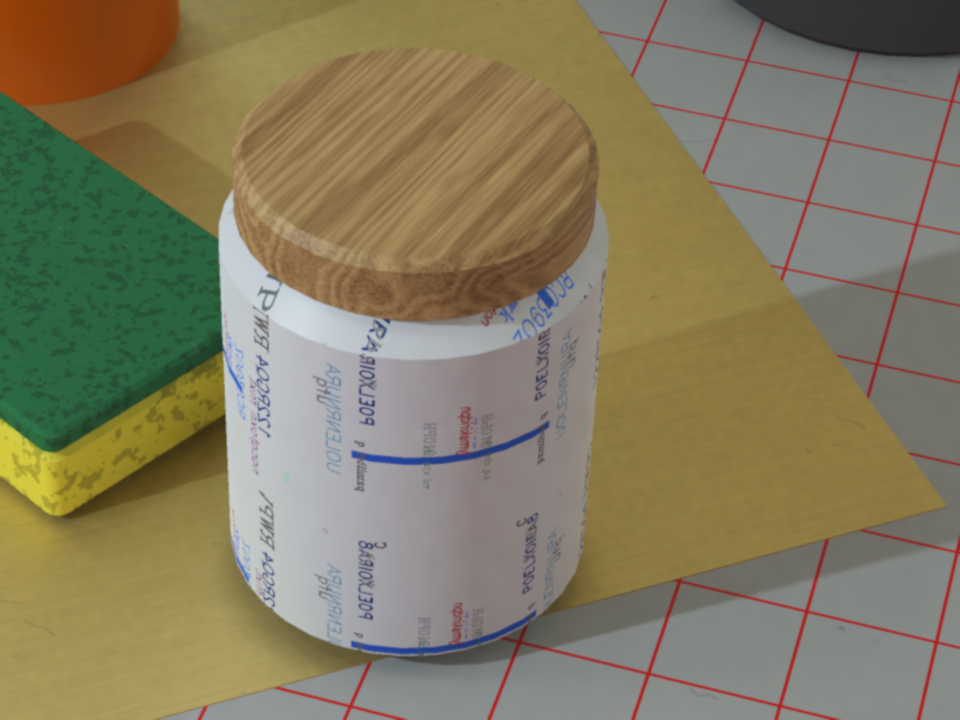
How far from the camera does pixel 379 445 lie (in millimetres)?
498

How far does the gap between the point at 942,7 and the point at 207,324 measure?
0.761 feet

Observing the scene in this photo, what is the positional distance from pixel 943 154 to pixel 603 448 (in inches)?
5.73

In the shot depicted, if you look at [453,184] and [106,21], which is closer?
[453,184]

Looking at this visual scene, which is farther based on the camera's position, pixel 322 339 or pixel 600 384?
pixel 600 384

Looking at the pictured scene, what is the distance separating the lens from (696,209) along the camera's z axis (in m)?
0.66

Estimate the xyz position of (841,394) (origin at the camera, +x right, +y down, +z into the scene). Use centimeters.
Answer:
(8.3, 0.8, 60.9)

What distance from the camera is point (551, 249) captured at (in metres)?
0.48

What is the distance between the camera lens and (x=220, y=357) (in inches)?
22.96

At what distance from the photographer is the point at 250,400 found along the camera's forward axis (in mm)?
511

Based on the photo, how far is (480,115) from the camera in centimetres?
50.6

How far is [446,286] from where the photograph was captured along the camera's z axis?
1.561 ft

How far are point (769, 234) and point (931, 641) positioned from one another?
13.6 cm

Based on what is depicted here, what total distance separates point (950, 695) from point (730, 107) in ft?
0.67

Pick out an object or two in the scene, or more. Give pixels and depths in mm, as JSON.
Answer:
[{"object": "jar", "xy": [411, 348], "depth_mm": 483}]

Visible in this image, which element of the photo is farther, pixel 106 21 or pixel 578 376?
pixel 106 21

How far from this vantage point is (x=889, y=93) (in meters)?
0.70

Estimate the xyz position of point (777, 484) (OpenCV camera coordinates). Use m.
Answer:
(0.066, 0.028, 0.586)
